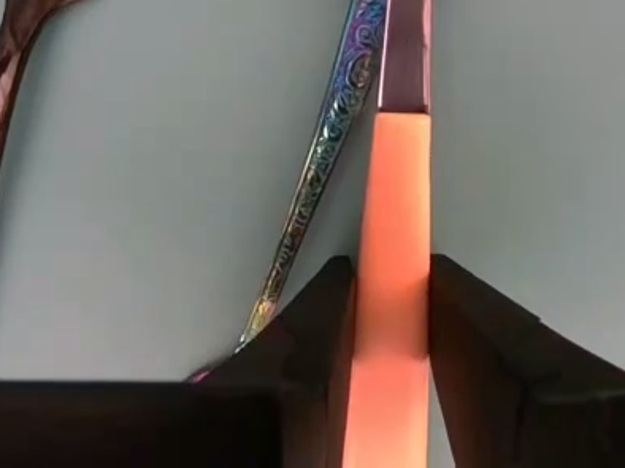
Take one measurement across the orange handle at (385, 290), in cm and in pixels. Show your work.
True size ≈ 1.2 cm
Edges: (358, 289), (427, 292)
Size in the image = sqrt((427 - 358)^2 + (292 - 289)^2) = 69 px
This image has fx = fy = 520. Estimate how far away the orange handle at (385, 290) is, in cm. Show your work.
Distance = focal length * true size / size in the image = 520 * 1.2 / 69 = 9.0 cm
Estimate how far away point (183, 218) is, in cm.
10.0
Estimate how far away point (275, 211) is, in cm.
9.9
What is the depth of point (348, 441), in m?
0.089
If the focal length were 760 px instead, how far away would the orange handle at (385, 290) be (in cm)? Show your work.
Distance = focal length * true size / size in the image = 760 * 1.2 / 69 = 13.2 cm
